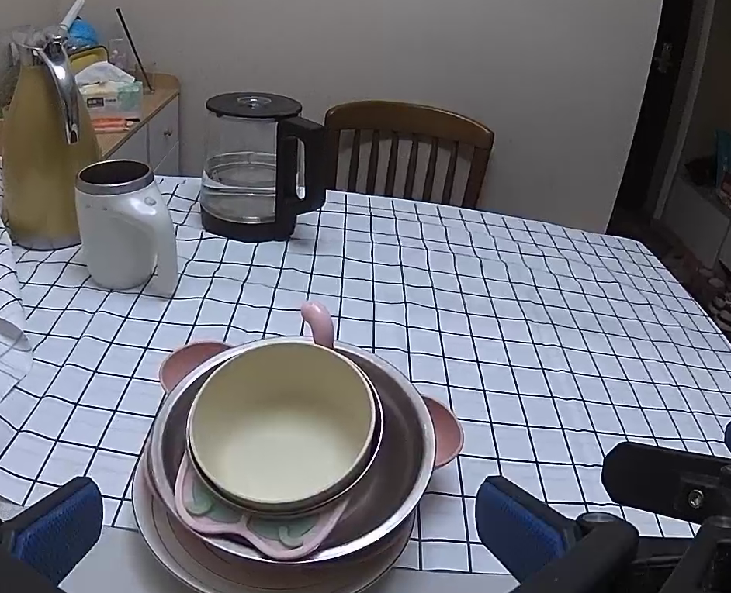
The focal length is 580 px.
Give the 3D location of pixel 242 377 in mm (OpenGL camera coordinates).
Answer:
(-79, -53, -368)

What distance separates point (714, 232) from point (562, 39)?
6.166ft

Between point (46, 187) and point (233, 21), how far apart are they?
2.999 ft

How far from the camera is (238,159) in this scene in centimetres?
72.2

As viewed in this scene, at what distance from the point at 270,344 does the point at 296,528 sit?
12.1cm

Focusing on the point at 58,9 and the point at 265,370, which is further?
the point at 58,9

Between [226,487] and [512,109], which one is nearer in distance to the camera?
[226,487]

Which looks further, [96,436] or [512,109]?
[512,109]

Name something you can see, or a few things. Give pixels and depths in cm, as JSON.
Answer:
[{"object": "checked tablecloth", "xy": [491, 308], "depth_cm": 72.0}]

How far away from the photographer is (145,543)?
0.330 m

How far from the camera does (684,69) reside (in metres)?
2.856

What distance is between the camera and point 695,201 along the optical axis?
2.878 m

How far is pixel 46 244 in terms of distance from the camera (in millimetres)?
683

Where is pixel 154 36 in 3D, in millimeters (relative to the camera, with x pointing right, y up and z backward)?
(-532, 701, -1354)

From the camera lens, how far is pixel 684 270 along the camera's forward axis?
272.6cm

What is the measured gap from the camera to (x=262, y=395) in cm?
37.5

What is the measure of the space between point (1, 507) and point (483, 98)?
1461 mm

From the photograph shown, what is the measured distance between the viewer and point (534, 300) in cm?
75.1
